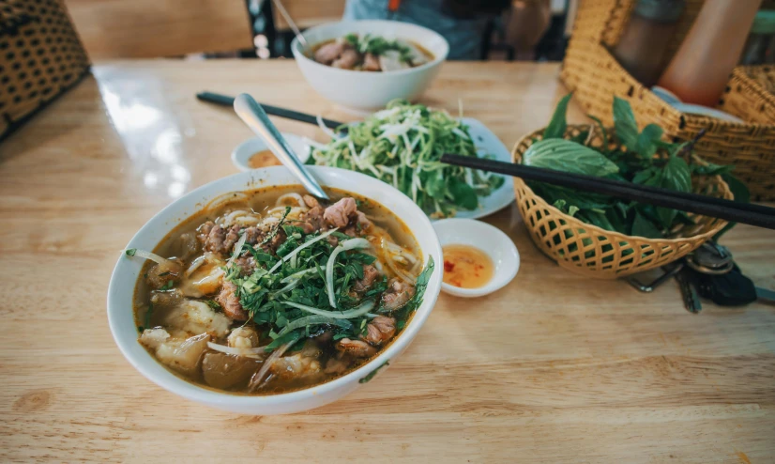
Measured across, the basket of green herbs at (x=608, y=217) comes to 0.177 m.
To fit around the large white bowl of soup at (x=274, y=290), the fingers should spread 0.199 m.
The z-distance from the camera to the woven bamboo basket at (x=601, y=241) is 0.318 m.
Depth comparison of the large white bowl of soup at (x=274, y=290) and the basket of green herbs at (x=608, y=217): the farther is the basket of green herbs.
